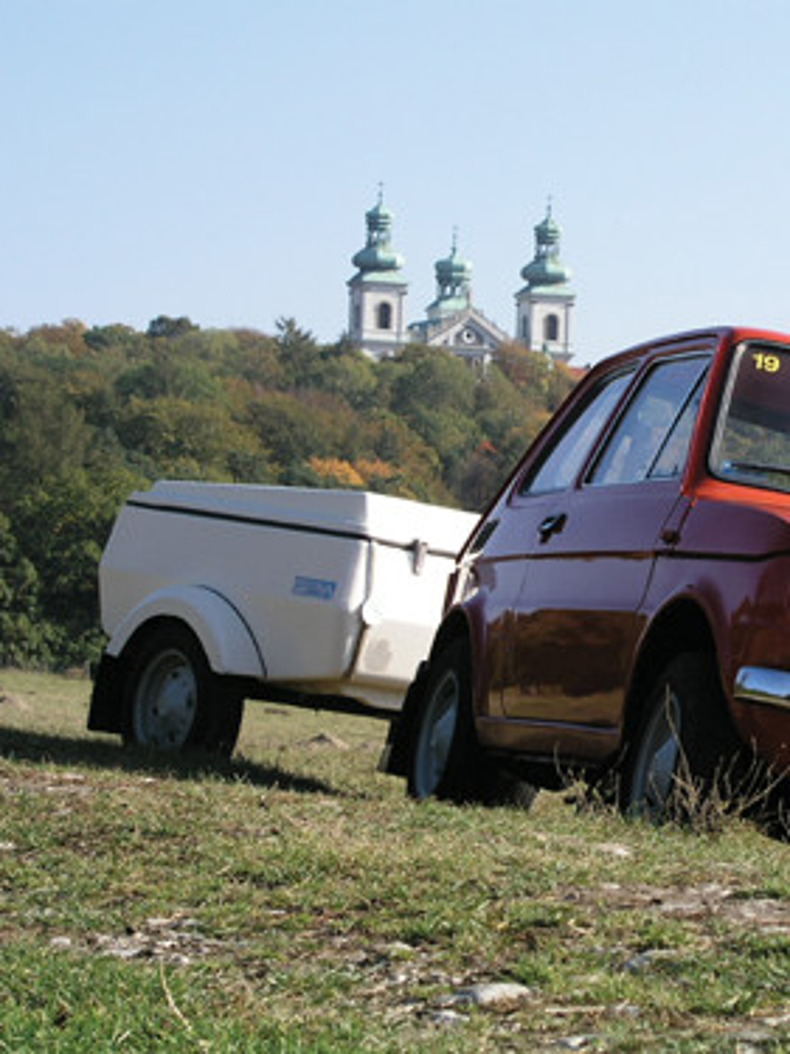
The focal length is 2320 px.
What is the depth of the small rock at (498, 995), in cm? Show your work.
Edge pixels: (456, 995), (531, 995)
Actual size ≈ 15.7 cm
Size in the image = 531 - 456 = 75 px
Depth = focal length × actual size / size in the image = 2320 × 15.7 / 75 = 485.7 cm
